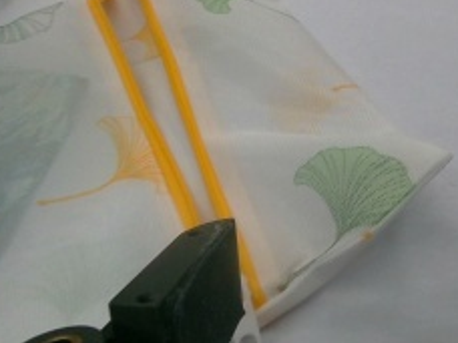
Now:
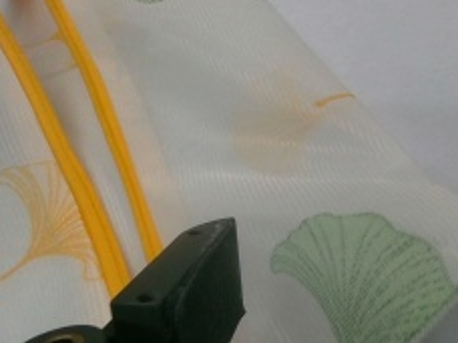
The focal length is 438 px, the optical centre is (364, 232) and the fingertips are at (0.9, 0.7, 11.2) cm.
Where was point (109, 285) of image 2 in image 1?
[175, 200]
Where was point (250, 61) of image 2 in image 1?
[287, 60]
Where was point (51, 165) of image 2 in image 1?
[134, 119]
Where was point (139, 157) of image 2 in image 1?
[201, 119]
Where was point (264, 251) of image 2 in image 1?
[289, 178]
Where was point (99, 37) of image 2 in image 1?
[177, 34]
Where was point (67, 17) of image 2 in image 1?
[155, 18]
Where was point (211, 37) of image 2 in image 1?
[260, 41]
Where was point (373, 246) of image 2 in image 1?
[363, 163]
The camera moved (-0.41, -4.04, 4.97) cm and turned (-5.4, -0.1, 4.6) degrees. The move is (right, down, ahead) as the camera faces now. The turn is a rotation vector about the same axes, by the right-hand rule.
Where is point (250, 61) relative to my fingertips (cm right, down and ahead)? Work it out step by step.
Same point in image 1: (287, 60)
Lens distortion: small
With the camera's turn undone = (287, 60) rotated by (5.4, 0.1, -4.6) degrees = (269, 18)
Shift in y = 18 - 61 = -43 px
Pixels from centre = 18 - 232 = -214 px
Depth = (focal length * move down - pixels from centre * move ahead) / shift = (438 * (-4.04) - (-214) * 4.97) / (-43) = (-1769.52 - (-1063.58)) / (-43) = -705.94 / (-43) = 16.4 cm
Right of the camera = (x - centre x) * depth / focal length = (250 - 364) * 16.4 / 438 = -4.3 cm
Down from the camera = (y - centre y) * depth / focal length = (61 - 232) * 16.4 / 438 = -6.4 cm
From the fingertips = (right, down, depth) - fingertips = (-4.3, -6.4, 16.4) - (0.9, 0.7, 11.2) = (-5.2, -7.1, 5.2) cm
Is that point where the fingertips would close? no
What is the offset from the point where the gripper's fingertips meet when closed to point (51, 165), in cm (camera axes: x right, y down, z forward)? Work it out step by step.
Same point in image 1: (134, 119)
Lens distortion: small
With the camera's turn undone = (134, 119) rotated by (5.4, 0.1, -4.6) degrees = (118, 93)
Shift in y = 93 - 165 = -72 px
Pixels from centre = 93 - 232 = -139 px
Depth = (focal length * move down - pixels from centre * move ahead) / shift = (438 * (-4.04) - (-139) * 4.97) / (-72) = (-1769.52 - (-690.83)) / (-72) = -1078.69 / (-72) = 15.0 cm
Right of the camera: about -10.9 cm
Down from the camera: about -2.3 cm
From the fingertips = (right, down, depth) - fingertips = (-10.9, -2.3, 15.0) - (0.9, 0.7, 11.2) = (-11.8, -3.0, 3.8) cm
Is that point where the fingertips would close? no
